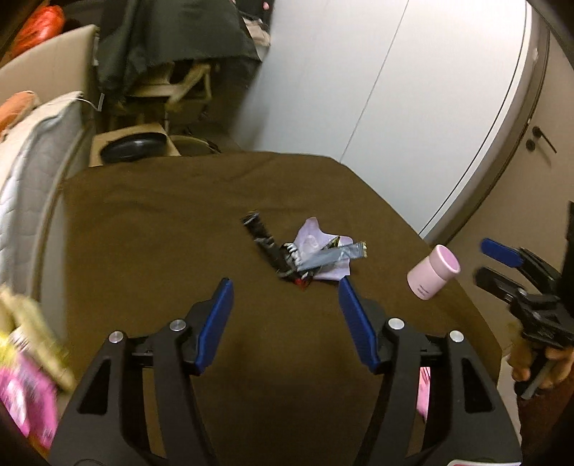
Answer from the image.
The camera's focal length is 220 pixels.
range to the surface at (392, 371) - 5.1 cm
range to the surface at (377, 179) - 64.5 cm
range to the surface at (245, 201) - 26.7 cm
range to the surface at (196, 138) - 108.6 cm
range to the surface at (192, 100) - 78.9 cm
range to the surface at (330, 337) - 17.6 cm
